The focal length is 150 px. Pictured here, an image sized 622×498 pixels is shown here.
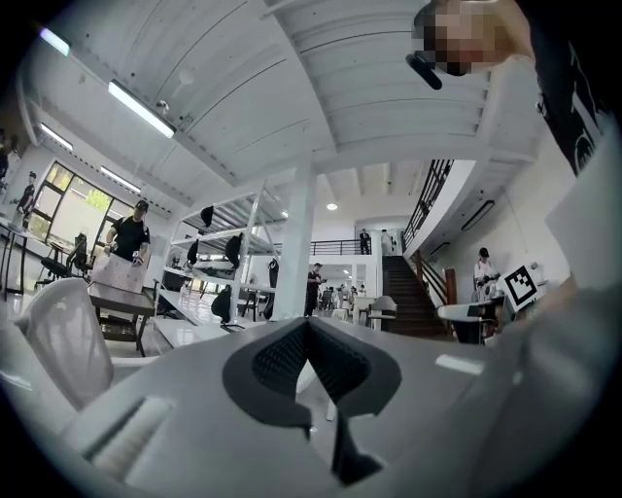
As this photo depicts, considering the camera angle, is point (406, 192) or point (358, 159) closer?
point (358, 159)

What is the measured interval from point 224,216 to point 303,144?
1.514 metres

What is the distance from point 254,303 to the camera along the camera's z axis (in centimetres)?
206.7

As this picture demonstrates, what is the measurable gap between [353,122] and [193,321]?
2801 mm

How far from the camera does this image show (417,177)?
5.167 m

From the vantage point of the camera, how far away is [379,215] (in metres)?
6.987

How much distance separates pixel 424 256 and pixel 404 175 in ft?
11.770

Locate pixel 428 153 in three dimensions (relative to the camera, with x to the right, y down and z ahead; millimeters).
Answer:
(1530, -1178, 1362)

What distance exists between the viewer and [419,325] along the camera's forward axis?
2814 mm

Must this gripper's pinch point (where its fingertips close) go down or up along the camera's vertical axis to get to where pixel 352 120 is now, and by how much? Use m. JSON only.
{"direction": "up", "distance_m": 1.593}

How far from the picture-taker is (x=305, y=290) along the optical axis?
59.09 inches

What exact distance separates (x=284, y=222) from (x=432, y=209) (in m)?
3.629

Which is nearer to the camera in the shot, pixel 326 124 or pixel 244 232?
pixel 244 232

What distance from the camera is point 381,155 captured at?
1.580m

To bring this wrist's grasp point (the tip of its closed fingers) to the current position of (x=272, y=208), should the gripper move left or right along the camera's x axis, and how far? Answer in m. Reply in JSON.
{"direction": "left", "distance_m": 0.407}

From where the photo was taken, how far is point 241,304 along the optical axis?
1.953 m

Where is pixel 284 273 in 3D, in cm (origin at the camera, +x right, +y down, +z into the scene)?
(-22.9, 27.5, 140.5)

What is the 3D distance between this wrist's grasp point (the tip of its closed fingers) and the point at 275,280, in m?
2.036

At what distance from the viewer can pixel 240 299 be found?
1.911 m

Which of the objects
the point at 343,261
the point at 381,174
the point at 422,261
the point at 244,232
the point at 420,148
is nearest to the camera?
the point at 244,232

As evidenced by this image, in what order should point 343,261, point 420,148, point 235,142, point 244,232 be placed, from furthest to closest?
point 343,261 > point 235,142 > point 420,148 > point 244,232

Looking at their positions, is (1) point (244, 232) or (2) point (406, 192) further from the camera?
(2) point (406, 192)

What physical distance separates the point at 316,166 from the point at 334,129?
1.831 ft

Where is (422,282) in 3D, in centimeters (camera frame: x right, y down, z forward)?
(364.1, 117.4, 388.8)

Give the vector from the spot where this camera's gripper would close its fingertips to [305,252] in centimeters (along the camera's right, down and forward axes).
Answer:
(-3.0, 1.8, 143.4)

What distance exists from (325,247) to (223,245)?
265.34 inches

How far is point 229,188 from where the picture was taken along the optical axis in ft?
8.587
